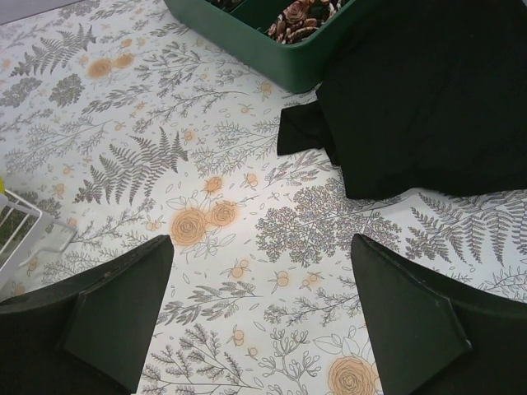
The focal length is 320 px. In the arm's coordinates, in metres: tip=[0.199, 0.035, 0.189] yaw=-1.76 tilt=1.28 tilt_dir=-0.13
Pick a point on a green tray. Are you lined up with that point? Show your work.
Green tray: at (295, 66)
Going straight down, the gripper lands at: (299, 293)
Error right in the picture ≈ 0.011 m
Error up in the picture ≈ 0.232 m
Picture right, in the arm's axes = (cos(yaw), sin(yaw)) = (cos(-1.76), sin(-1.76)) = (-0.188, -0.982)
Picture up, in the arm's axes = (-sin(yaw), cos(yaw)) = (0.982, -0.188)
Move = error right × picture right + error up × picture up = 0.011 × (-0.188, -0.982) + 0.232 × (0.982, -0.188) = (0.226, -0.054) m
Target = tip + move = (0.199, 0.035) + (0.226, -0.054) = (0.425, -0.019) m
Distance to move = √(0.226² + (-0.054)²) = 0.232 m
Lined up (within 0.02 m)? 0.232 ≥ 0.02, so no
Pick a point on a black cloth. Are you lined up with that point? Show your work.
Black cloth: at (422, 104)
Going straight down, the gripper lands at: (299, 293)
Error right in the picture ≈ 0.132 m
Error up in the picture ≈ 0.169 m
Picture right, in the arm's axes = (cos(yaw), sin(yaw)) = (cos(-1.76), sin(-1.76)) = (-0.188, -0.982)
Picture up, in the arm's axes = (-sin(yaw), cos(yaw)) = (0.982, -0.188)
Move = error right × picture right + error up × picture up = 0.132 × (-0.188, -0.982) + 0.169 × (0.982, -0.188) = (0.141, -0.161) m
Target = tip + move = (0.199, 0.035) + (0.141, -0.161) = (0.340, -0.126) m
Distance to move = √(0.141² + (-0.161)²) = 0.214 m
Lined up (within 0.02 m)? 0.214 ≥ 0.02, so no
